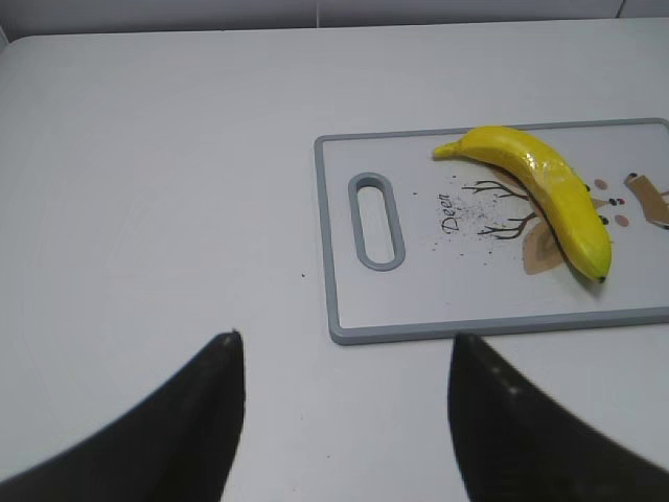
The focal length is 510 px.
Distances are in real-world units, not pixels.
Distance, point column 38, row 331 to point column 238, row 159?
approx. 22.0 cm
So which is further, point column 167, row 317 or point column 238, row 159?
point column 238, row 159
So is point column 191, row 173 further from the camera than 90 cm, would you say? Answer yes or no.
no
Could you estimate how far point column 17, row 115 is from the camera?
approx. 52.9 cm
